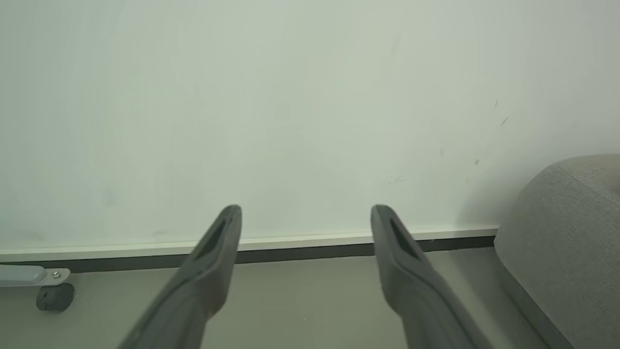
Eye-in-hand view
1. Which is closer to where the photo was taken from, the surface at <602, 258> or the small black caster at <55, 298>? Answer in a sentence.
The surface at <602, 258> is closer.
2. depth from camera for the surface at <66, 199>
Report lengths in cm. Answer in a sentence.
Its depth is about 58.9 cm.
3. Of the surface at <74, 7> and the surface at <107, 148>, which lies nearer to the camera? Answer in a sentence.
The surface at <74, 7> is nearer.
